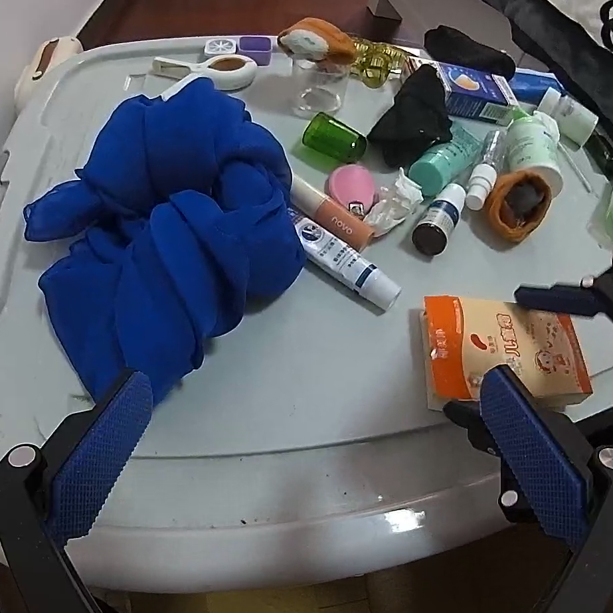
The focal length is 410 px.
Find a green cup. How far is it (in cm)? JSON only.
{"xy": [335, 138], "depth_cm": 29.1}
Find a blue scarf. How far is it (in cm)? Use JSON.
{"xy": [169, 228], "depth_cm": 16.4}
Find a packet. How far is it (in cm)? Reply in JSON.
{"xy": [508, 354], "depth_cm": 20.9}
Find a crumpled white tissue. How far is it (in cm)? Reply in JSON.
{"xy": [398, 204], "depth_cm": 25.7}
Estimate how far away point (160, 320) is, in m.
0.148
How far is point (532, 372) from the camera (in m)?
0.203
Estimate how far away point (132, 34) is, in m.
1.074
